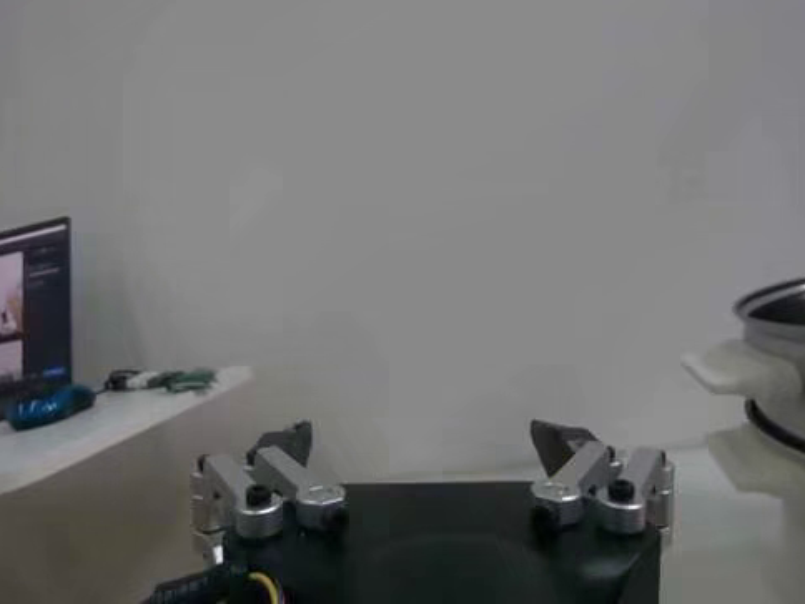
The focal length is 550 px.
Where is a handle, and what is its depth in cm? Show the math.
Pixel: (734, 371)
Edges: (682, 359), (800, 380)
Size in the image = sqrt((800 - 682)^2 + (380 - 359)^2) = 120 px
True size: about 7.4 cm
Depth = focal length * true size / size in the image = 550 * 7.4 / 120 = 33.9 cm
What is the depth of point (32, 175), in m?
0.797
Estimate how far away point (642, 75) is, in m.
0.638
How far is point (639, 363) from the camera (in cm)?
67.9
